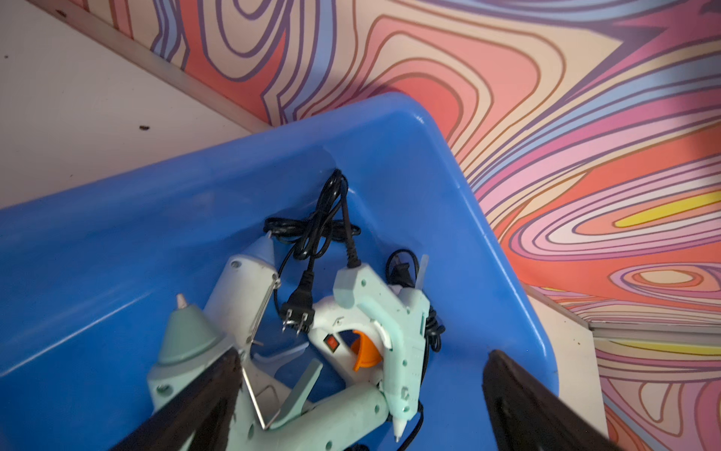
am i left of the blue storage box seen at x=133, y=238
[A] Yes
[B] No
B
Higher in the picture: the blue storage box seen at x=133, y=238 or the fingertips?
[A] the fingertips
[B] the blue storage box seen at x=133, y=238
B
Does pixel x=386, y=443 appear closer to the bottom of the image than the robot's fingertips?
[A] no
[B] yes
B
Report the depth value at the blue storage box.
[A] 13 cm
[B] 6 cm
A
